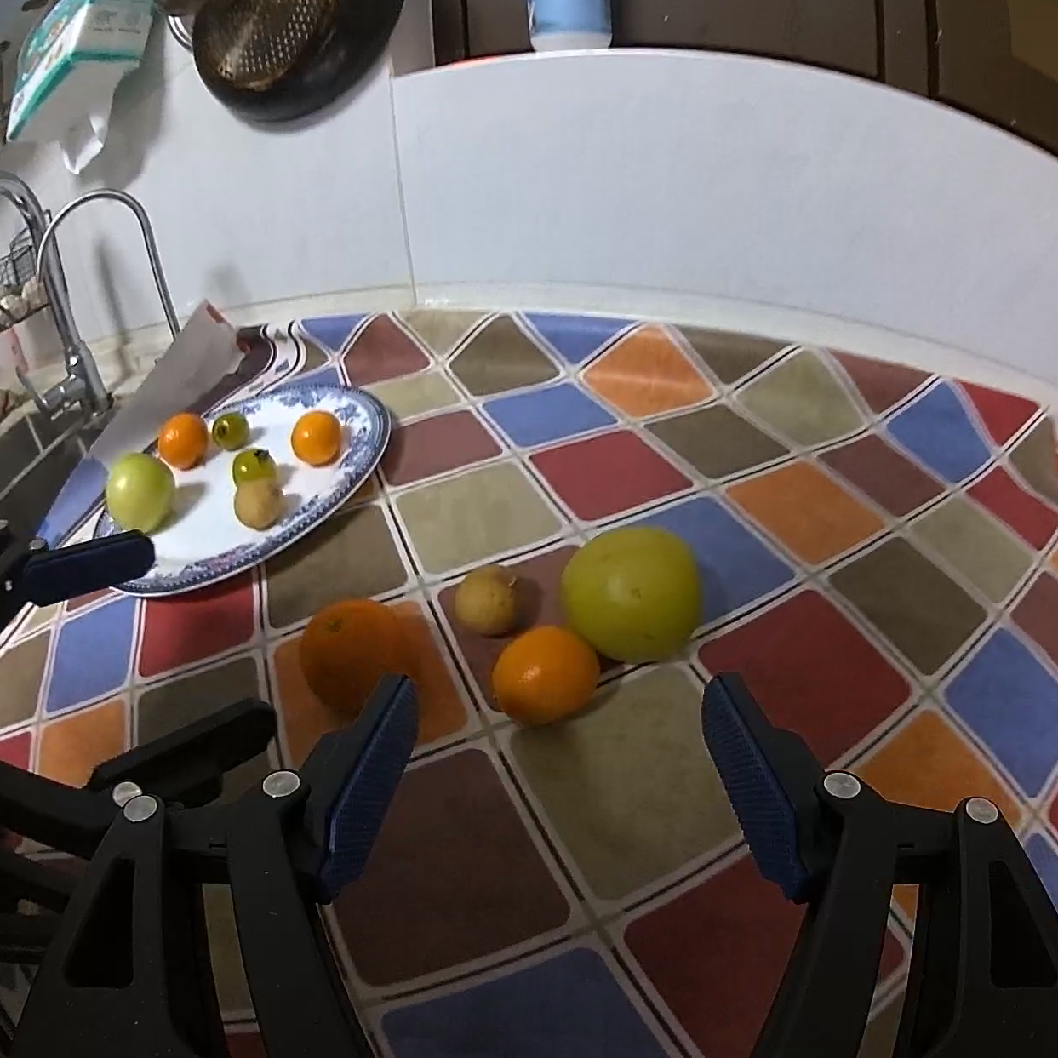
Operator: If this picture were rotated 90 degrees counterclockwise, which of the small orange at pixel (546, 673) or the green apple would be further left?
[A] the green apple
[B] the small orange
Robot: [A] the green apple
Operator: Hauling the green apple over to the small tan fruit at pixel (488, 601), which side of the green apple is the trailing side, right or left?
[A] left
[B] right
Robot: [A] left
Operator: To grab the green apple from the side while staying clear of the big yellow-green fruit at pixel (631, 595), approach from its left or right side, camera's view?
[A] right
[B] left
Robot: [B] left
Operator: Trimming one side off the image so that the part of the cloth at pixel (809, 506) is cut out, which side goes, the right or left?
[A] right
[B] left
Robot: [A] right
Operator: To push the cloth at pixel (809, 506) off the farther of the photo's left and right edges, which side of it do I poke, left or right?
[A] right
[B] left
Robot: [A] right
